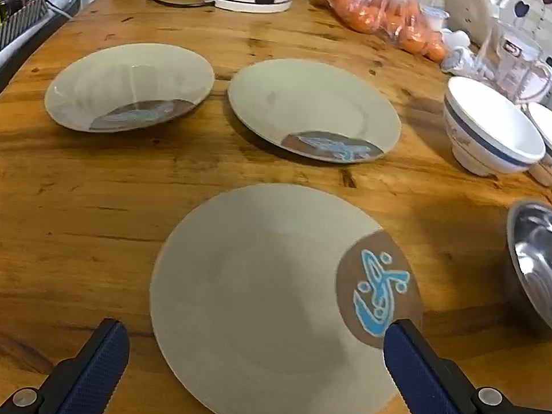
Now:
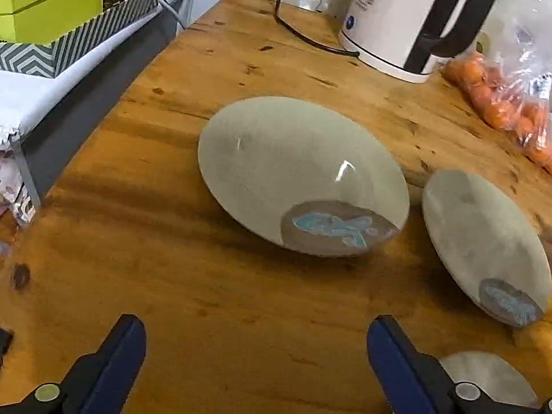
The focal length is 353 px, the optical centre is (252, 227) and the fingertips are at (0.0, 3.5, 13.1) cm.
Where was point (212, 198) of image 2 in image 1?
[53, 120]
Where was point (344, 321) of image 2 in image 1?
[149, 178]
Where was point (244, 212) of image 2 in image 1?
[74, 122]
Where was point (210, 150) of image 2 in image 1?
[54, 93]
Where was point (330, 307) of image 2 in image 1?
[136, 170]
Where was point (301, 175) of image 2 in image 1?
[122, 91]
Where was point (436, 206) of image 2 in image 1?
[243, 86]
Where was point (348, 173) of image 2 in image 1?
[158, 80]
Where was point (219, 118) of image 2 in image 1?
[63, 72]
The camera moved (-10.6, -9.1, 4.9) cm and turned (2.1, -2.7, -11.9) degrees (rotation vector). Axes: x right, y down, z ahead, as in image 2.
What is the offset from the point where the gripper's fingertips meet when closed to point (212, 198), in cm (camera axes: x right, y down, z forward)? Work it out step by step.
In image 1: (53, 120)
Lens distortion: too large to triangulate
Estimated depth ≈ 22.1 cm
Right of the camera = (x - centre x) * depth / focal length = (212 - 252) * 22.1 / 353 = -2.5 cm
Down from the camera = (y - centre y) * depth / focal length = (198 - 227) * 22.1 / 353 = -1.8 cm
Offset = (right, down, depth) - fingertips = (-2.5, -1.8, 22.1) - (0.0, 3.5, 13.1) = (-2.5, -5.3, 9.0) cm
If I closed now, would that point be between the fingertips? no
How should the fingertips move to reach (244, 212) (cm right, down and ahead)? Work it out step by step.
In image 1: (74, 122)
Lens distortion: too large to triangulate
Estimated depth ≈ 19.8 cm
Right of the camera = (x - centre x) * depth / focal length = (244 - 252) * 19.8 / 353 = -0.4 cm
Down from the camera = (y - centre y) * depth / focal length = (212 - 227) * 19.8 / 353 = -0.8 cm
Offset = (right, down, depth) - fingertips = (-0.4, -0.8, 19.8) - (0.0, 3.5, 13.1) = (-0.4, -4.3, 6.7) cm
If I closed now, would that point be between the fingertips? no
